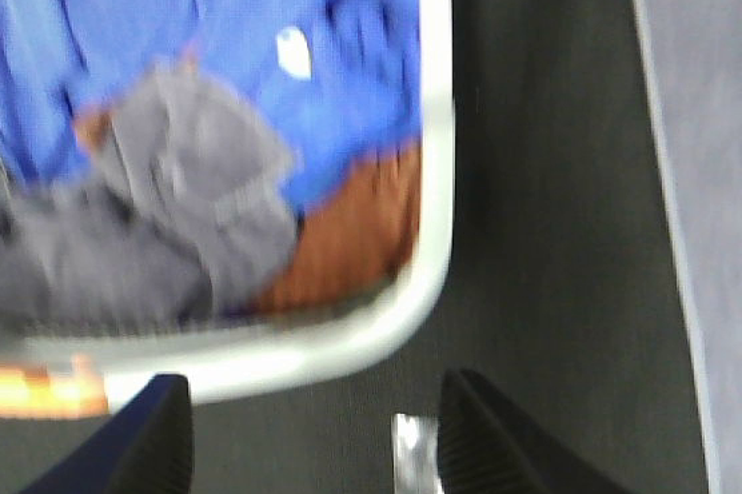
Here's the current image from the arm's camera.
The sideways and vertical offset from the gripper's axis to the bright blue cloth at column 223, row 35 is 4.1 cm to the left and 5.3 cm up.
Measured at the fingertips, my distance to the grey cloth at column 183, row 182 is 23.1 cm.
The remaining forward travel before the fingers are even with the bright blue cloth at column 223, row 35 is 24.8 cm.
